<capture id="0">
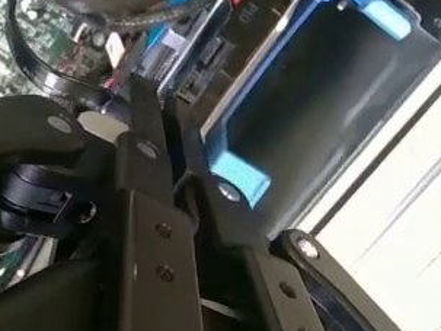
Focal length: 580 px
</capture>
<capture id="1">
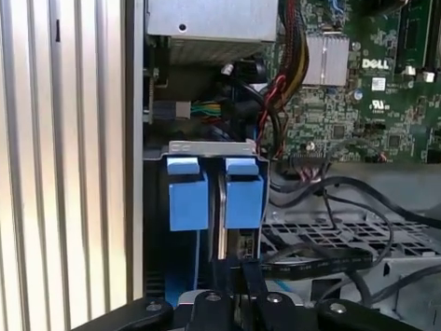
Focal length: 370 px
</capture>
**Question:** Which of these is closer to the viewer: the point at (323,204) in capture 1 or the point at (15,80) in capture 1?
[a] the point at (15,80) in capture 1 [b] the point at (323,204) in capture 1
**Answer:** a

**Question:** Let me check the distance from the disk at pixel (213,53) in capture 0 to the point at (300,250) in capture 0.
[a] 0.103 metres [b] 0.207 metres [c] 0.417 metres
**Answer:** a

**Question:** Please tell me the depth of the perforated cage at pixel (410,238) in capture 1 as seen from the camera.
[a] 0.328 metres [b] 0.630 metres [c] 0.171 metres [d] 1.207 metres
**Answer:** a

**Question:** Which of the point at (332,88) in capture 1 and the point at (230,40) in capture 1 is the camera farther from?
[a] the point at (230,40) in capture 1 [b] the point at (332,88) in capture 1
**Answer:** b

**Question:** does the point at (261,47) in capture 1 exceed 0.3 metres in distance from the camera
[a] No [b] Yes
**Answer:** a

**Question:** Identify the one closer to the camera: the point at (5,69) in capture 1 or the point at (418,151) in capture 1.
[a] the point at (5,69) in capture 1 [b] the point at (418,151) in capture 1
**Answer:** a

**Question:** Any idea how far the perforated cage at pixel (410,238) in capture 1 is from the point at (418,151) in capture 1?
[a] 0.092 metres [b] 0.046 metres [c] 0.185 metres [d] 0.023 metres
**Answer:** a

